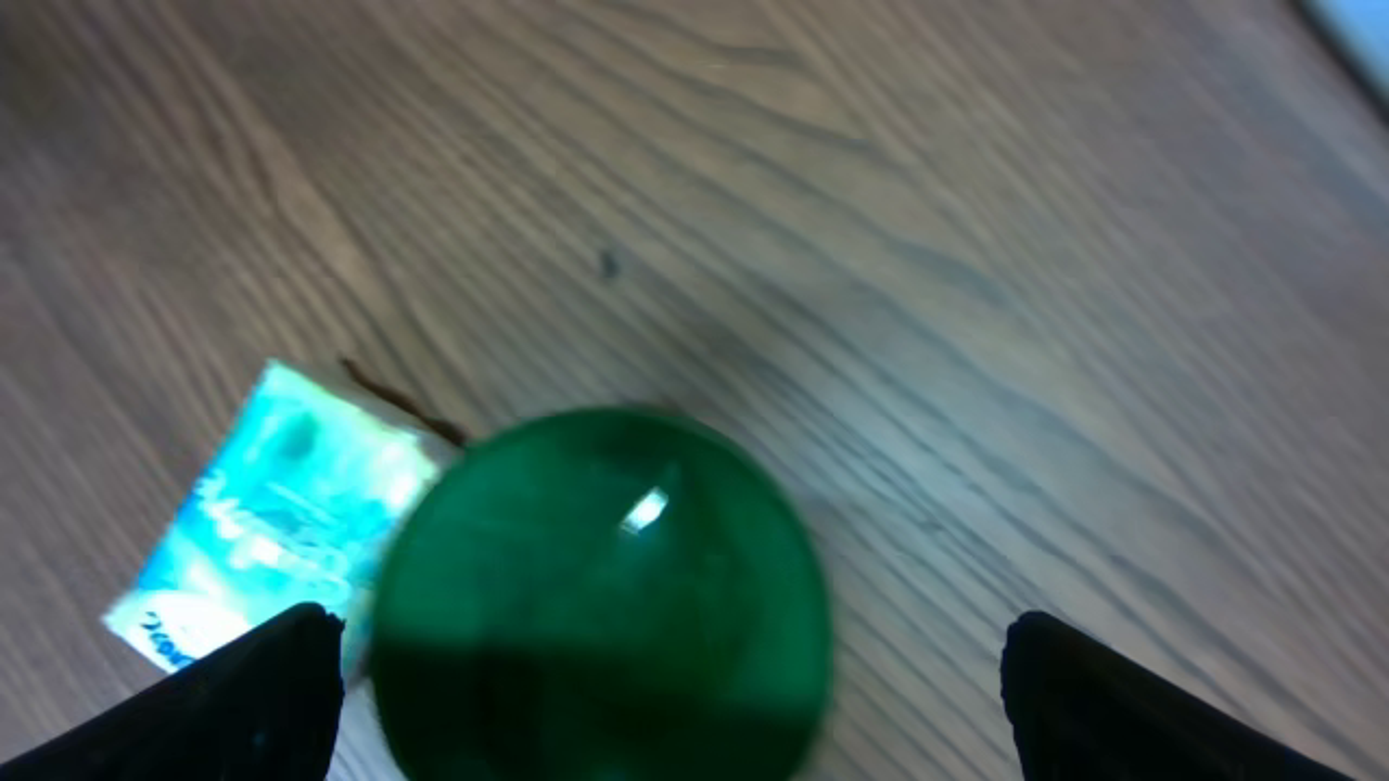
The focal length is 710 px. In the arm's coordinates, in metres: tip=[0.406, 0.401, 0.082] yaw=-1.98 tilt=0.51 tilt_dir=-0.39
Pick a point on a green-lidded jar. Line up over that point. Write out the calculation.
Green-lidded jar: pixel (600, 643)
Where the gripper would land: (687, 641)
Offset right in the picture ~ -0.012 m
Offset up in the picture ~ 0.000 m
Picture right, in the arm's axes = (cos(yaw), sin(yaw)) = (cos(-1.98), sin(-1.98)) = (-0.398, -0.917)
Picture up, in the arm's axes = (-sin(yaw), cos(yaw)) = (0.917, -0.398)
Move = offset right * picture right + offset up * picture up = -0.012 * (-0.398, -0.917) + 0.000 * (0.917, -0.398) = (0.005, 0.011) m
Target = tip + move = (0.406, 0.401) + (0.005, 0.011) = (0.411, 0.412) m
Length of the move = sqrt(0.005**2 + 0.011**2) = 0.012 m
Lined up before moving (within 0.02 m)? 0.012 < 0.02, so yes
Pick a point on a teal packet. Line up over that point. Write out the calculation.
Teal packet: pixel (320, 474)
Where the gripper would land: (687, 641)
Offset right in the picture ~ -0.083 m
Offset up in the picture ~ 0.021 m
Picture right, in the arm's axes = (cos(yaw), sin(yaw)) = (cos(-1.98), sin(-1.98)) = (-0.398, -0.917)
Picture up, in the arm's axes = (-sin(yaw), cos(yaw)) = (0.917, -0.398)
Move = offset right * picture right + offset up * picture up = -0.083 * (-0.398, -0.917) + 0.021 * (0.917, -0.398) = (0.052, 0.068) m
Target = tip + move = (0.406, 0.401) + (0.052, 0.068) = (0.458, 0.469) m
Length of the move = sqrt(0.052**2 + 0.068**2) = 0.086 m
Lined up before moving (within 0.02 m)? 0.086 >= 0.02, so no
